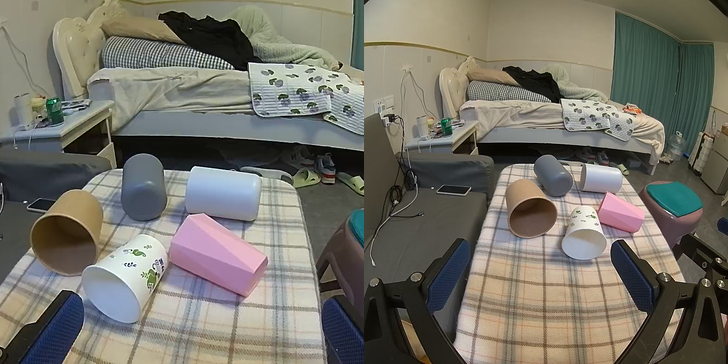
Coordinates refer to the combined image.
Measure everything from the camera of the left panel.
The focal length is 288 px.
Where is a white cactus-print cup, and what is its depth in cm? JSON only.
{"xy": [127, 276], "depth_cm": 25.3}
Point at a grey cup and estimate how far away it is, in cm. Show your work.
Position in the image: (142, 188)
Opposite edges: (121, 187), (165, 187)
Apparent span = 165 - 121 = 44 px
Real span ≈ 6.5 cm
Distance from the camera = focal length * real span / apparent span = 288 * 6.5 / 44 = 42.5 cm
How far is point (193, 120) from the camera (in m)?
1.418
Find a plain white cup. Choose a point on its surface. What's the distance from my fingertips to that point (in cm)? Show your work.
Where the fingertips would meet: at (206, 291), depth ≈ 12.9 cm
Plain white cup: at (222, 193), depth ≈ 39.9 cm
Forward = object depth - fingertip depth = 39.9 - 12.9 = 27.0 cm
Right of the fingertips ≈ 2.5 cm
Down from the fingertips ≈ -6.2 cm
Total distance = sqrt(forward^2 + right^2 + down^2) = sqrt(27.0^2 + 2.5^2 + (-6.2)^2) = 27.8 cm
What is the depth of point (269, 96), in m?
1.299
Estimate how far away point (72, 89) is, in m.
1.382
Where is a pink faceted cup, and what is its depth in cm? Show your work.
Position in the image: (217, 254)
Opposite edges: (205, 279), (230, 231)
Apparent span = sqrt((230 - 205)^2 + (279 - 231)^2) = 54 px
Real span ≈ 5.9 cm
Distance from the camera = focal length * real span / apparent span = 288 * 5.9 / 54 = 31.5 cm
